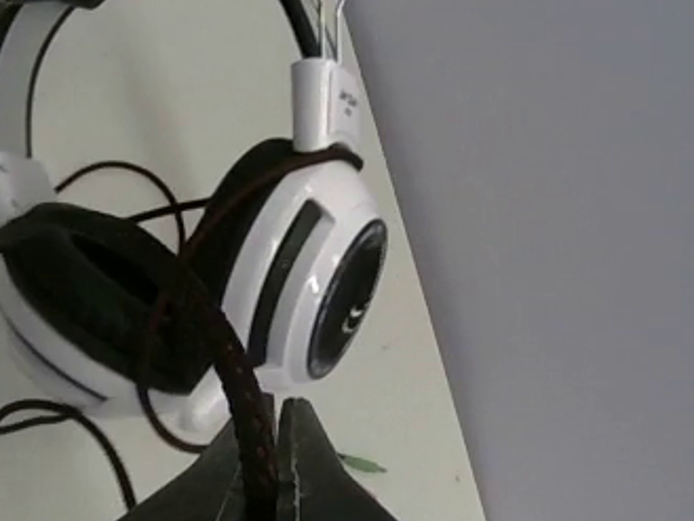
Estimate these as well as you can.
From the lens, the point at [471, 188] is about seventy-one centimetres away.
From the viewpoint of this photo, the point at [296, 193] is twenty-eight centimetres away.
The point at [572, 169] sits sixty-four centimetres from the camera.
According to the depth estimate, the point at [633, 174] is sixty-one centimetres from the camera.
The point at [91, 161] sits fifty-five centimetres from the camera.
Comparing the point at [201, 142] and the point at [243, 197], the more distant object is the point at [201, 142].
